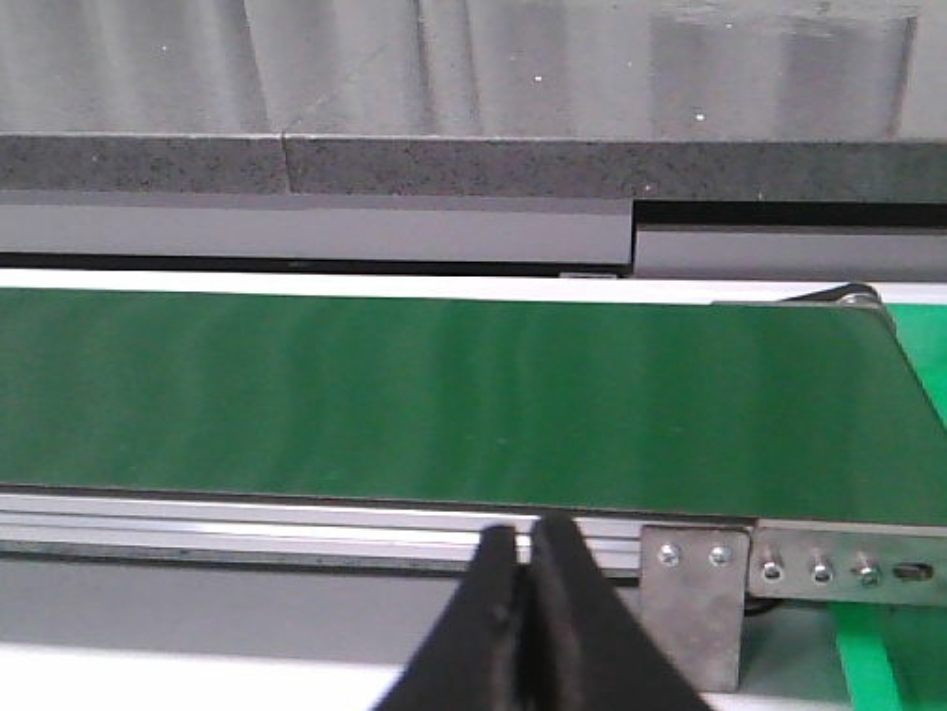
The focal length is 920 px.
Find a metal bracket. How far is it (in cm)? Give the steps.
Pixel: (690, 567)
Edge pixels: (640, 603), (743, 611)
Size in pixels = √((743 − 640)² + (611 − 603)²) = 103 px
Actual size ≈ 3.3 cm
Depth = focal length × actual size / size in pixels = 920 × 3.3 / 103 = 29.5 cm
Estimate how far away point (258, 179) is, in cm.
60.0
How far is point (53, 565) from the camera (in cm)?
38.6
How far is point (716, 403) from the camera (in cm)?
35.3
